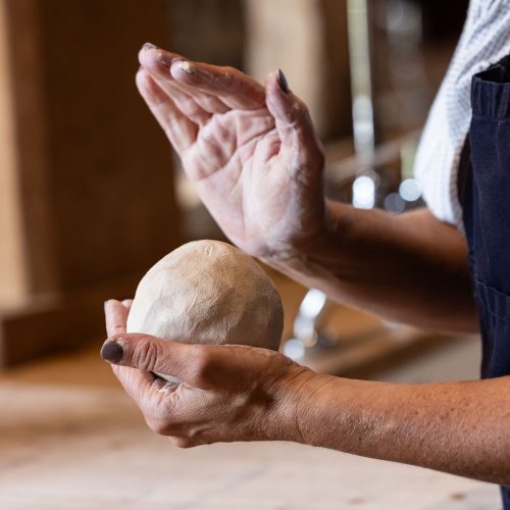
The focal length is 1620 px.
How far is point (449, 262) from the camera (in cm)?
138.9
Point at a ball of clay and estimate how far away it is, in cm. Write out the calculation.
Location: (209, 298)
Opposite edges: (138, 292), (281, 306)
Apparent size = sqrt((281 - 138)^2 + (306 - 292)^2) = 144 px
True size: about 10.0 cm
Depth = focal length * true size / apparent size = 1620 * 10.0 / 144 = 112.5 cm
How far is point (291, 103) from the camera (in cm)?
118.3
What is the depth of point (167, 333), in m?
1.117
